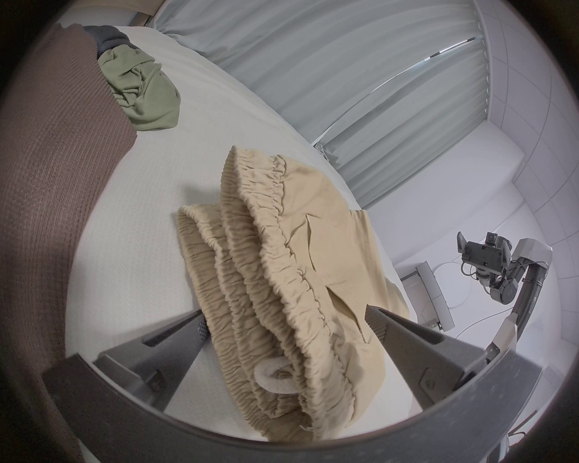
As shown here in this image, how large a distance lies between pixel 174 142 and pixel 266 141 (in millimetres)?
218

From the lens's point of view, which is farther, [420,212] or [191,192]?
[420,212]

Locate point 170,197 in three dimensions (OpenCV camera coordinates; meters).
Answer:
(-0.080, -0.023, 0.089)

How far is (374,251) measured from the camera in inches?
11.12

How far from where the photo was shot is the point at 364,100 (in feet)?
3.000

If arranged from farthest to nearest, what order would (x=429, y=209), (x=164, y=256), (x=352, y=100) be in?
(x=429, y=209) > (x=352, y=100) > (x=164, y=256)

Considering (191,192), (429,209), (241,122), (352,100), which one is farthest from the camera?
(429,209)

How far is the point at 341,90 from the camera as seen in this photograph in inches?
33.28

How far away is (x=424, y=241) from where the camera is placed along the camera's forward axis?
166.3 centimetres

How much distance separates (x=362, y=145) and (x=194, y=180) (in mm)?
1592

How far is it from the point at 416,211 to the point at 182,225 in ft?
7.647

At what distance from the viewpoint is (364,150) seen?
1335mm

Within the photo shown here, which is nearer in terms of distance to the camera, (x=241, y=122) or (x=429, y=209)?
(x=241, y=122)

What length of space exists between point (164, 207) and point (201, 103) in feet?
0.701

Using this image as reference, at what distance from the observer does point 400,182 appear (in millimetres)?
1790

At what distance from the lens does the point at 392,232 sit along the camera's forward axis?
1845mm

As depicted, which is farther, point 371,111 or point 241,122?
point 371,111

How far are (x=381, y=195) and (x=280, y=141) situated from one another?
2092mm

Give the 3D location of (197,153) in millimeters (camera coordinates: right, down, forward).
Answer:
(-88, -75, 127)

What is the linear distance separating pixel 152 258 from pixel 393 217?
2.316m

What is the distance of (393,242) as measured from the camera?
5.996 feet

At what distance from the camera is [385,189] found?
6.029 feet

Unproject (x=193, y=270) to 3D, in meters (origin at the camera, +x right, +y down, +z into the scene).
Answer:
(-0.053, 0.022, 0.077)
